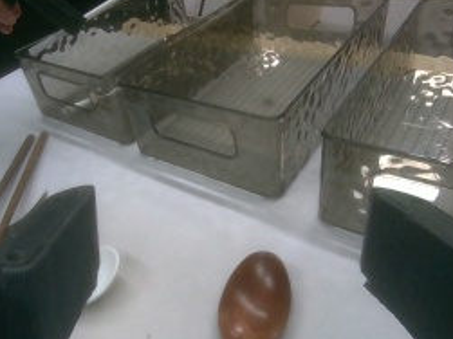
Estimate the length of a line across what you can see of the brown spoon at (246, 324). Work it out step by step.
Physical size ≈ 3.8 cm
Endpoints: (219, 324), (286, 324)
Apparent size = 286 - 219 = 67 px
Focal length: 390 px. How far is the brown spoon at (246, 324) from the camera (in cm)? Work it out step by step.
Distance from the camera = focal length × physical size / apparent size = 390 × 3.8 / 67 = 22.1 cm
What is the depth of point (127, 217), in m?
0.320
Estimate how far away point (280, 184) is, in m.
0.300
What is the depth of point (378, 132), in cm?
34.5
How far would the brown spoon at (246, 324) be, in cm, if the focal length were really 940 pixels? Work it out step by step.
Distance from the camera = focal length × physical size / apparent size = 940 × 3.8 / 67 = 53.3 cm
